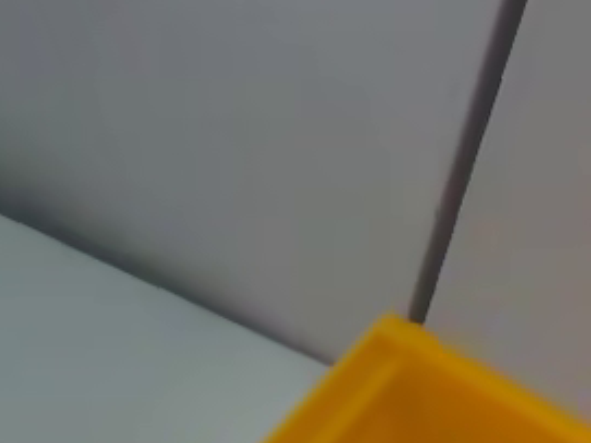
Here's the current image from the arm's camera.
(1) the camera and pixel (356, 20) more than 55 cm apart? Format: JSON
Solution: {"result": false}
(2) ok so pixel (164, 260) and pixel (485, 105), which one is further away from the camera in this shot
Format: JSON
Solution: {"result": "pixel (164, 260)"}
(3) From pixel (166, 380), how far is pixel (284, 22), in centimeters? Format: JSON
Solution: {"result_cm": 12.8}
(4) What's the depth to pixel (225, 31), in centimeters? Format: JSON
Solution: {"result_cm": 41.7}
